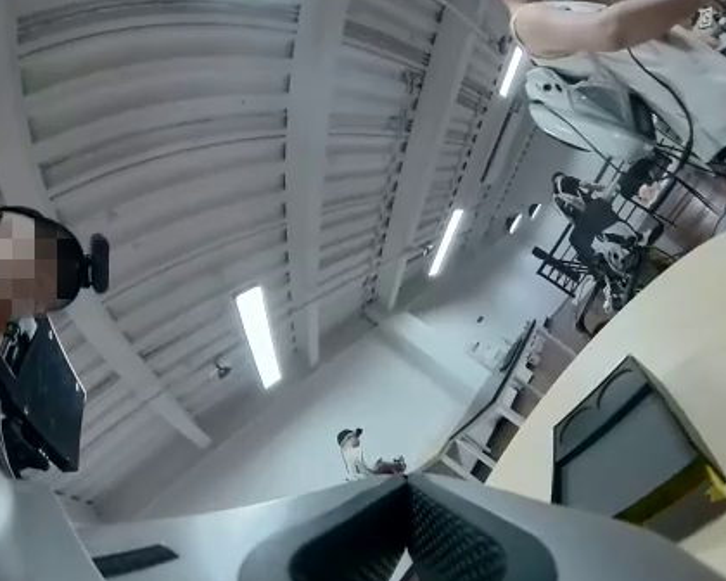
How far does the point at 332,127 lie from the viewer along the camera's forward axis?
216.1 centimetres

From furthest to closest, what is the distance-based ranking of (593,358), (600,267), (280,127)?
(280,127) > (600,267) > (593,358)

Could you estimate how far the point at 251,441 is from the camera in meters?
2.69

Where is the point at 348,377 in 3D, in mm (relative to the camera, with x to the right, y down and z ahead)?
(-230, 1226, 3564)

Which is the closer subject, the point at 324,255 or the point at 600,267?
the point at 600,267

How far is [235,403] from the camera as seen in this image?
9.714 ft

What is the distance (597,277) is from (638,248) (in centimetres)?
41.3

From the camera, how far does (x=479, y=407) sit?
1724 mm

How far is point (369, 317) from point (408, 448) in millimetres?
2186

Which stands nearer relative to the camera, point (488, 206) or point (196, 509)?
point (196, 509)

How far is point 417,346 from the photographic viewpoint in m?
3.88

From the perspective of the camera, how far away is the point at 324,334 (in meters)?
3.91

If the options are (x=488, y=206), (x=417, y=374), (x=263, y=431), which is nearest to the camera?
(x=263, y=431)

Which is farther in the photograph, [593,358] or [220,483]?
[220,483]

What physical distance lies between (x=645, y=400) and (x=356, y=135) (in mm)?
2755

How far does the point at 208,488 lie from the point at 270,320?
2.02 meters

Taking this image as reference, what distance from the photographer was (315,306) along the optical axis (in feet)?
9.41

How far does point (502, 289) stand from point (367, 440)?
13.543 feet

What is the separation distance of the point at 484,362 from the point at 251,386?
11.687 ft

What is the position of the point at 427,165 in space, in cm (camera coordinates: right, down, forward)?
(71.1, -148.3, 290.7)

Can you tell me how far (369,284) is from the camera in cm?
411.6

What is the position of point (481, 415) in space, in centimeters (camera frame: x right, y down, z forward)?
(84.5, 89.5, 159.9)

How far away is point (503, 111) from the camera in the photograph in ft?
11.34
